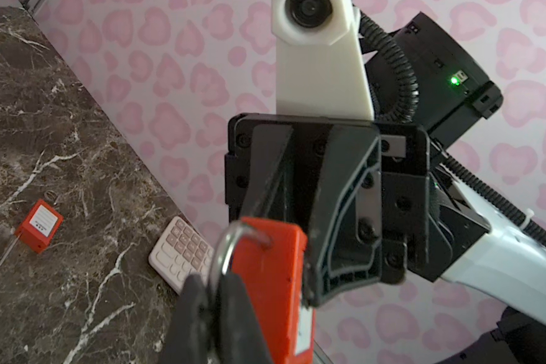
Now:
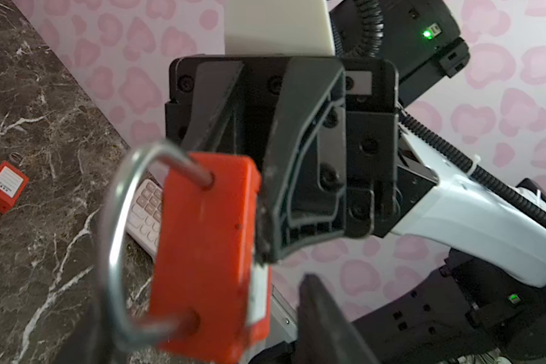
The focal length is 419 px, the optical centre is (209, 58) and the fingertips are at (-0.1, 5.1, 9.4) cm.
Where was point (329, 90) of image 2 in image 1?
[366, 157]
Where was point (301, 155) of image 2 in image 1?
[340, 216]
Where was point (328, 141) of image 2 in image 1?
[365, 199]
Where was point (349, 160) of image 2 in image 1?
[384, 216]
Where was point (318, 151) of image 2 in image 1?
[356, 208]
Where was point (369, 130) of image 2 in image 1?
[403, 189]
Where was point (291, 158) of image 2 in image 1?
[331, 221]
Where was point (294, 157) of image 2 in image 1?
[334, 219]
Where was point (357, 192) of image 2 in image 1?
[391, 244]
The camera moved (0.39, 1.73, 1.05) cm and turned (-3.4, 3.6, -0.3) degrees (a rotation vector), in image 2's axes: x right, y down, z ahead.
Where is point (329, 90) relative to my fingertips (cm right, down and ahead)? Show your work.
Match in image 1: (366, 157)
Lens distortion: small, but non-square pixels can throw off triangulation
Depth ≈ 15.0 cm
Right of the camera = (x - centre x) × depth / focal length = (329 - 209) × 15.0 / 419 = 4.3 cm
Down from the camera = (y - centre y) × depth / focal length = (90 - 58) × 15.0 / 419 = 1.1 cm
From the fingertips = (right, down, depth) - fingertips = (4.3, 1.1, 15.0) - (-0.1, 5.1, 9.4) = (4.4, -4.0, 5.6) cm
If I closed now, would that point be between the fingertips? no
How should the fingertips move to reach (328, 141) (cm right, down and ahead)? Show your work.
Match in image 1: (365, 199)
Lens distortion: small, but non-square pixels can throw off triangulation
Depth ≈ 15.9 cm
Right of the camera ≈ 4.5 cm
Down from the camera ≈ 2.9 cm
From the fingertips = (right, down, depth) - fingertips = (4.5, 2.9, 15.9) - (-0.1, 5.1, 9.4) = (4.6, -2.2, 6.5) cm
If I closed now, would that point be between the fingertips? no
